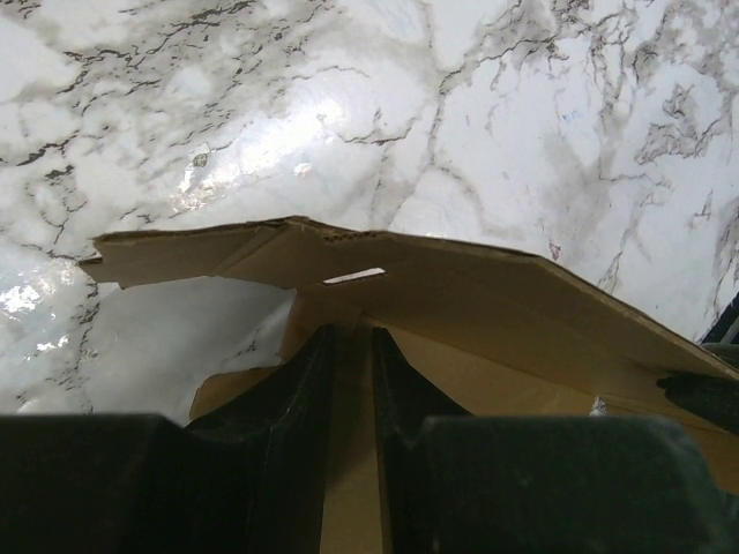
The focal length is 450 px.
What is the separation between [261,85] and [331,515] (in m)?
0.149

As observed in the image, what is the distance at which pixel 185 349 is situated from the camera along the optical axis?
0.136 meters

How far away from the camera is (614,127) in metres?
0.229

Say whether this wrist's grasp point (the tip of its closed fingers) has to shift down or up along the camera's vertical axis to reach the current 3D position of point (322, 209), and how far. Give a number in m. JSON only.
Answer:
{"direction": "up", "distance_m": 0.044}

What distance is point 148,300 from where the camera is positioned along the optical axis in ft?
0.432

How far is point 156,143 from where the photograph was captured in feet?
0.438

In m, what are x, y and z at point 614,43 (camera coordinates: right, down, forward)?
(0.126, -0.124, 0.232)

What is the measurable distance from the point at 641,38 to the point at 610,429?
0.929 feet

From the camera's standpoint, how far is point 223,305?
141mm

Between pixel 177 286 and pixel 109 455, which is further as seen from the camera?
pixel 177 286

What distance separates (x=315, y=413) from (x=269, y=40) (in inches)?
4.81

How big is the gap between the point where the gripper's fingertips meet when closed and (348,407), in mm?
28

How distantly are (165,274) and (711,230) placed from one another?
0.299m

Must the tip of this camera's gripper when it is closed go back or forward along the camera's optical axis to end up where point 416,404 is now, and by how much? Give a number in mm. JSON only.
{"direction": "back", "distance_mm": 64}

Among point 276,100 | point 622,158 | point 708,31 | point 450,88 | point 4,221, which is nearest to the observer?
point 4,221

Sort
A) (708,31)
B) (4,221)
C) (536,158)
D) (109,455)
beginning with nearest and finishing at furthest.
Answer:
(109,455) < (4,221) < (536,158) < (708,31)

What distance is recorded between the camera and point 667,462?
0.105 feet

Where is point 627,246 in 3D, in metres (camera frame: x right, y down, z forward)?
(0.132, -0.019, 0.232)

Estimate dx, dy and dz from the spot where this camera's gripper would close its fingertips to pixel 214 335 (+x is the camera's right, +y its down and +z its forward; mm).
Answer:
(-43, -2, -10)

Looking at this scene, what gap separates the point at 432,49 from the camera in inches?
7.06

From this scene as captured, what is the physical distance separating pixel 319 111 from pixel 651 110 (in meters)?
0.195

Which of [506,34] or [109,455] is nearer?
[109,455]

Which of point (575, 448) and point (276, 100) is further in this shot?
point (276, 100)

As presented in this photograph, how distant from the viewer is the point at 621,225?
0.230 metres

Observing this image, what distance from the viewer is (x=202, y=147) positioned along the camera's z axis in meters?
0.139

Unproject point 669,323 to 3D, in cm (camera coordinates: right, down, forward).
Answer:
(16.3, 2.3, 24.6)

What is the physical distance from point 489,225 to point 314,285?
8.6cm
